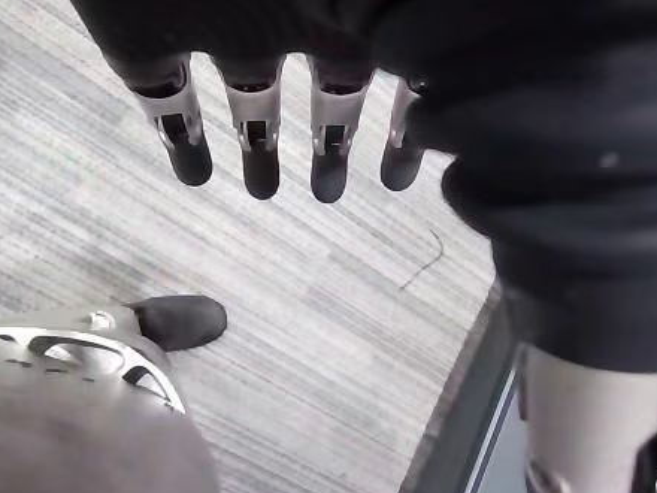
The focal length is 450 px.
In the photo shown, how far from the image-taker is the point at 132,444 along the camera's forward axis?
12.1 centimetres

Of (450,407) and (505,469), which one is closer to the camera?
(505,469)

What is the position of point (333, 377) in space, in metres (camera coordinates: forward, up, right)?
(0.603, -0.177, 0.008)

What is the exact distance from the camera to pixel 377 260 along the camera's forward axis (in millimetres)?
648

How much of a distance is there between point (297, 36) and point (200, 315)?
0.467 m

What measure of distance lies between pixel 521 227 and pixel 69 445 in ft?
0.348

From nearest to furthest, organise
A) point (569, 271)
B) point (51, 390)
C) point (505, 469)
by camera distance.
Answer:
1. point (569, 271)
2. point (51, 390)
3. point (505, 469)

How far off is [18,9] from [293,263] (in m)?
0.434

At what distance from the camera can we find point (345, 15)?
6.7 centimetres

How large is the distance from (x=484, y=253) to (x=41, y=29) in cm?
64.9

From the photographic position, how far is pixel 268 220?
60.7 centimetres

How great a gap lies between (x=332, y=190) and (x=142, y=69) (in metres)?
0.104

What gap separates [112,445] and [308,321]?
0.494 metres

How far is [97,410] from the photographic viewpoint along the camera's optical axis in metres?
0.129

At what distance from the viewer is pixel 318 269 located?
61.9 centimetres

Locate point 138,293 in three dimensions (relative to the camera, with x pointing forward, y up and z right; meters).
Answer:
(0.541, -0.057, -0.230)

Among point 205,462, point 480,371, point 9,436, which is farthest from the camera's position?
point 480,371

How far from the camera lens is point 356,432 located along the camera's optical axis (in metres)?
0.602

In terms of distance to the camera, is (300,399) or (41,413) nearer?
(41,413)

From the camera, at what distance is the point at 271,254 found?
1.972ft

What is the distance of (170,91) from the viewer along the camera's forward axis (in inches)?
5.17

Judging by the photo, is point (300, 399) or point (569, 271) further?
point (300, 399)

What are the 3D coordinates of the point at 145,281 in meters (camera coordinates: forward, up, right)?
(0.546, -0.043, -0.222)
